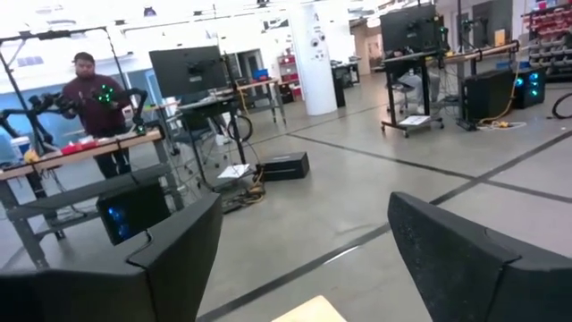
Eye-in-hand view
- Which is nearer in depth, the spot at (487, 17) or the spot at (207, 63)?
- The spot at (207, 63)
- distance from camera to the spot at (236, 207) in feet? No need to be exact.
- About 9 feet
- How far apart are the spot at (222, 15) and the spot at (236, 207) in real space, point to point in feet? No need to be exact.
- About 14 feet
